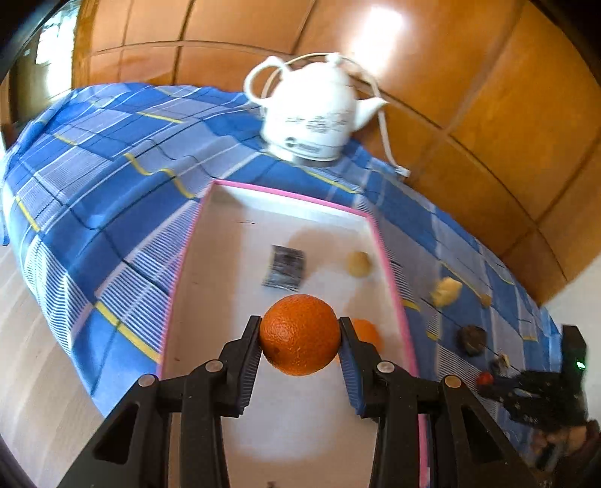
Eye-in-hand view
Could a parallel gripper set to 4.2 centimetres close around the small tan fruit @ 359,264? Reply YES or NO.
YES.

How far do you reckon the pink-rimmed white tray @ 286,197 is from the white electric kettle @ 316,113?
About 15.9 centimetres.

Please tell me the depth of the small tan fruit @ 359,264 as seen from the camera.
About 22.5 centimetres.

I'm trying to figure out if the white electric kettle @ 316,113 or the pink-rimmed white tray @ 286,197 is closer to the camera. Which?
The pink-rimmed white tray.

